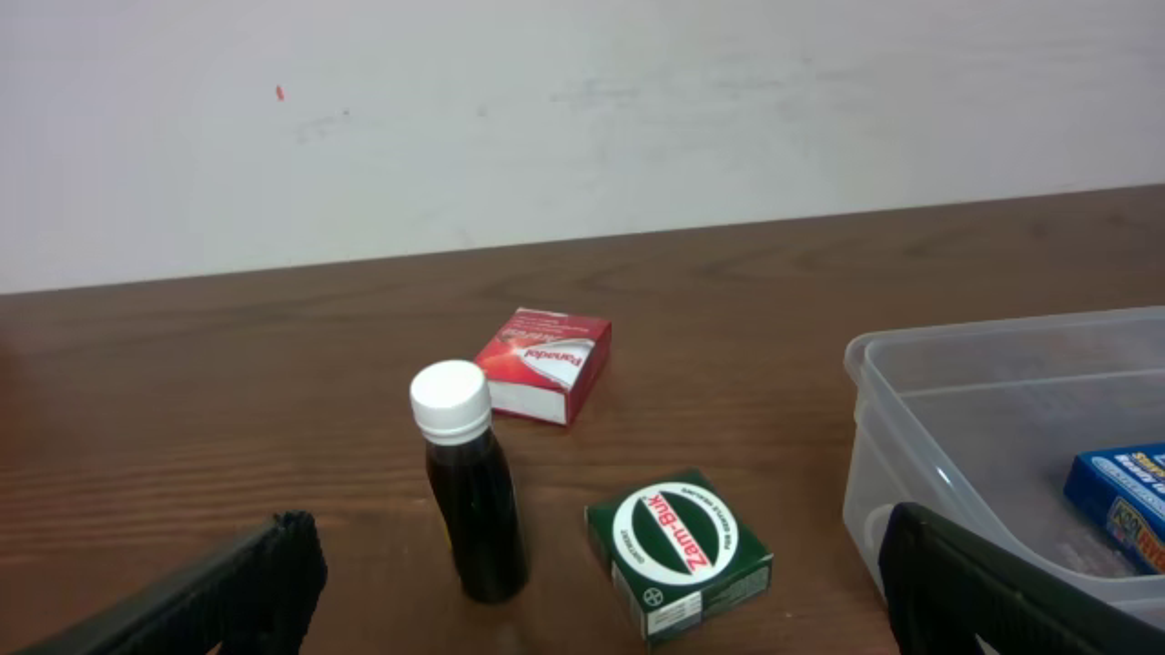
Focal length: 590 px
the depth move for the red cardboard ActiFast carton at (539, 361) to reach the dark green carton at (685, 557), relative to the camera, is closer
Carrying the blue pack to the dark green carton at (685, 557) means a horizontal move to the left in the frame.
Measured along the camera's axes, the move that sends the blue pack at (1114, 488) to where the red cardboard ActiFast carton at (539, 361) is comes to 26.5 centimeters to the left, 5.1 centimeters up and 11.1 centimeters forward.
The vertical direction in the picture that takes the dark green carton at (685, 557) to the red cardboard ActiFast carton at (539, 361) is up.
